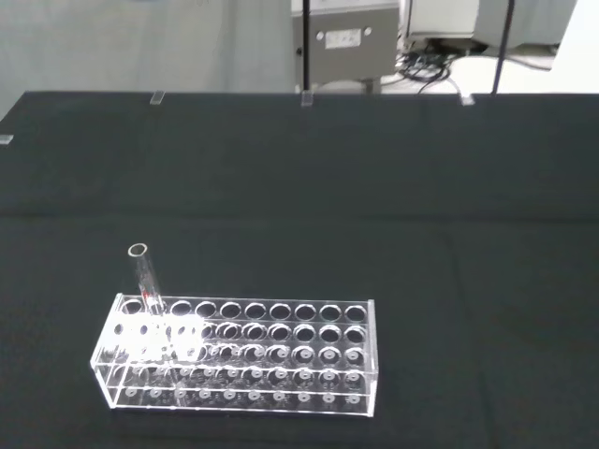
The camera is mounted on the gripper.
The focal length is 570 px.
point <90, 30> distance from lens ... 136.0 cm
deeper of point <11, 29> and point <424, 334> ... point <11, 29>
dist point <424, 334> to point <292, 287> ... 15.6 cm
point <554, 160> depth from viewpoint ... 83.8 cm
